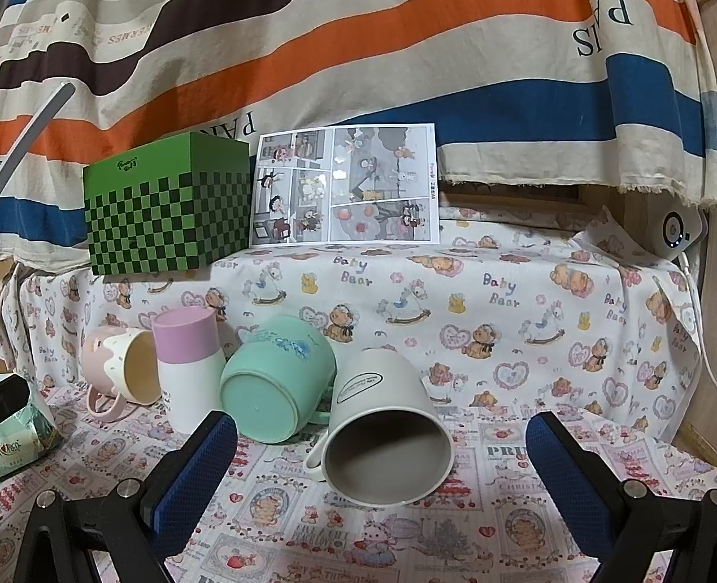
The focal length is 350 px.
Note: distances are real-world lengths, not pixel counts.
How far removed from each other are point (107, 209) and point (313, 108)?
0.28m

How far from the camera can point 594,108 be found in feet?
0.84

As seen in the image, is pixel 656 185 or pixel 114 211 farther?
pixel 114 211

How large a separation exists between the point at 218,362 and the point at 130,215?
18.4 cm

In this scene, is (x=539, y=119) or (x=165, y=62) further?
(x=165, y=62)

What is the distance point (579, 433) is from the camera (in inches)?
10.13

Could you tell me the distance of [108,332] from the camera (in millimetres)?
318

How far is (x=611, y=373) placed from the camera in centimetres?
28.6

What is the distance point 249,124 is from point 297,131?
0.246ft

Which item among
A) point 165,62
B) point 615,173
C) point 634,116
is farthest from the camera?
point 165,62

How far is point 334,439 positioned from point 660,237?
16.74 inches

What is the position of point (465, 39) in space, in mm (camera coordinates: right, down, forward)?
(109, -275, 291)

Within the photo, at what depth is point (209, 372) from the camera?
0.29m

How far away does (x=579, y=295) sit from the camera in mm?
279

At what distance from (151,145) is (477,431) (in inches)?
16.40

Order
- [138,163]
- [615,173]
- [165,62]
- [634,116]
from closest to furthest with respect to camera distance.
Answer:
[634,116], [615,173], [138,163], [165,62]

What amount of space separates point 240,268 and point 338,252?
0.10 m

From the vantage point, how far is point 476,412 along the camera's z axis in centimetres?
31.6

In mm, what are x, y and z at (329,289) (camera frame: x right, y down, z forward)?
(-26, -2, 314)

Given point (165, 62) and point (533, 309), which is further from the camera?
point (165, 62)

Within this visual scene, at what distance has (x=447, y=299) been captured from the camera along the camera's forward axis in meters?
0.30

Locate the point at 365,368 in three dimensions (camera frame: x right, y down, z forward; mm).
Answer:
(5, 57, 256)

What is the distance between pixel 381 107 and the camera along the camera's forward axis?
0.41 metres
